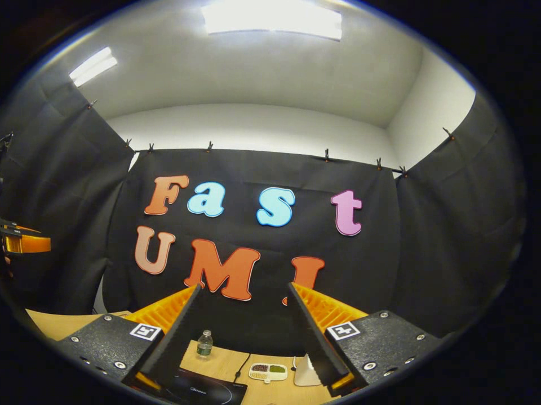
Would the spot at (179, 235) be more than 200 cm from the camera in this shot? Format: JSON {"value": false}
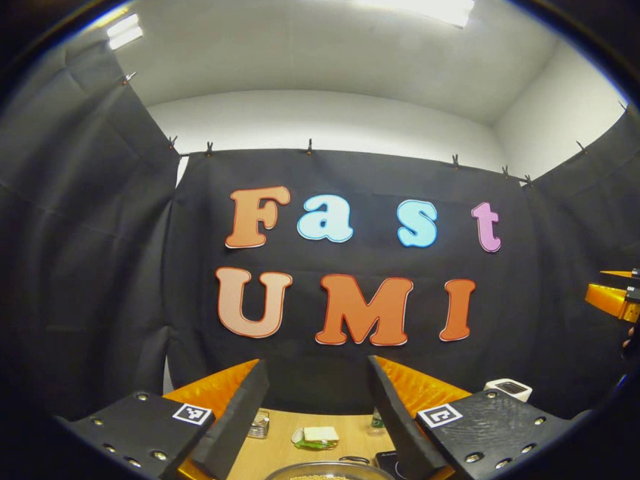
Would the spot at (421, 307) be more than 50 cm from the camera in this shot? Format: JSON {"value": true}
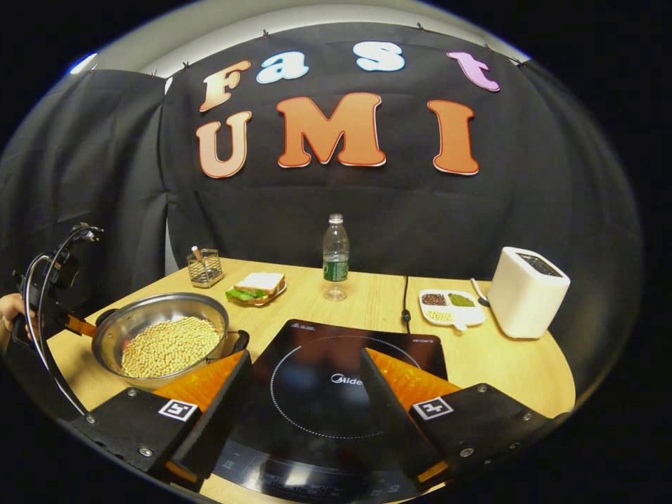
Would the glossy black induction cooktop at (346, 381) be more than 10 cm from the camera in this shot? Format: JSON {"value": true}
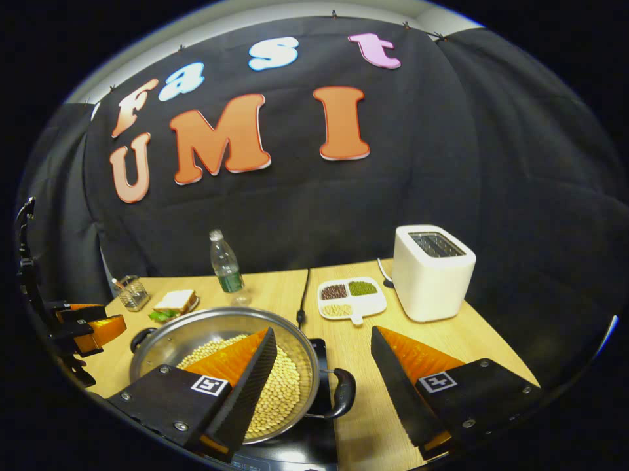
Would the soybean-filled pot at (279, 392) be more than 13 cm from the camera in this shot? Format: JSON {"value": true}
